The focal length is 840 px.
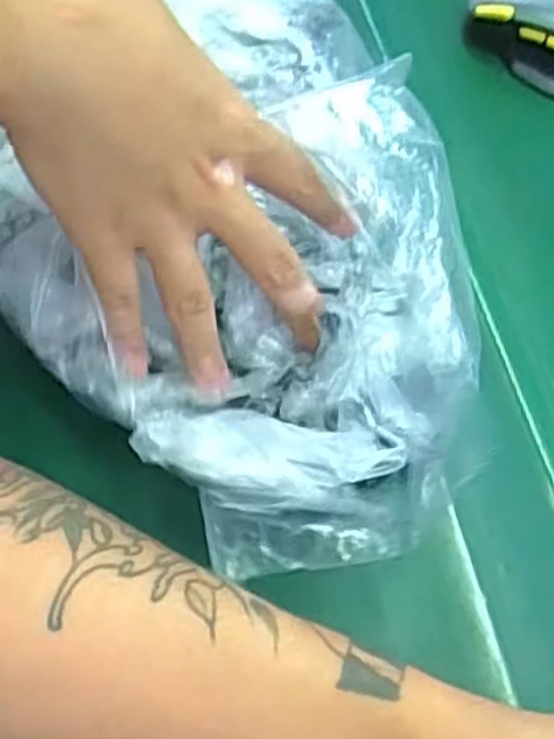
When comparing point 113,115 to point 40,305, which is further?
point 40,305

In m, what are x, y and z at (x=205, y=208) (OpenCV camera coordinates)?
(-0.028, -0.062, 0.323)

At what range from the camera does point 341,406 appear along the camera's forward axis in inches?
13.55

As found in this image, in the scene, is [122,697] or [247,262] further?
[247,262]

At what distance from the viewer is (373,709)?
0.285 m

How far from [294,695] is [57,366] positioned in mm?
183

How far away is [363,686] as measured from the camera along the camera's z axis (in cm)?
29.0

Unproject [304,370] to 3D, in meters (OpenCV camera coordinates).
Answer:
(0.013, 0.001, 0.385)

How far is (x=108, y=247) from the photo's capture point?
0.321 metres

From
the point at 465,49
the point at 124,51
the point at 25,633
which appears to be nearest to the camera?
the point at 124,51

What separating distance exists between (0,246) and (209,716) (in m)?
0.234

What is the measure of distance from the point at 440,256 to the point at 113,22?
164 millimetres

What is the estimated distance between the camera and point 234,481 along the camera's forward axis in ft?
1.093

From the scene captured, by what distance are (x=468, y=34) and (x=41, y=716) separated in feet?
1.505

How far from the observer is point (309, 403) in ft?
1.215

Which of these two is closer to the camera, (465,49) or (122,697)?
(122,697)

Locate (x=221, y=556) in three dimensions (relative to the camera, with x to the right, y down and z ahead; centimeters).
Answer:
(-2.3, 7.7, 34.7)

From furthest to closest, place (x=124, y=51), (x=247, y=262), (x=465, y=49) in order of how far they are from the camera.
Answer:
(x=465, y=49)
(x=247, y=262)
(x=124, y=51)

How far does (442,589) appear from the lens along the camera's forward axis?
0.366 metres

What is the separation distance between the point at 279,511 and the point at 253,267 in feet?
0.330

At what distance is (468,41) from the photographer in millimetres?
536

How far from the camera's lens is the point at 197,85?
0.963 ft

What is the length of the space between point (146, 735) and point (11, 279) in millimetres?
210
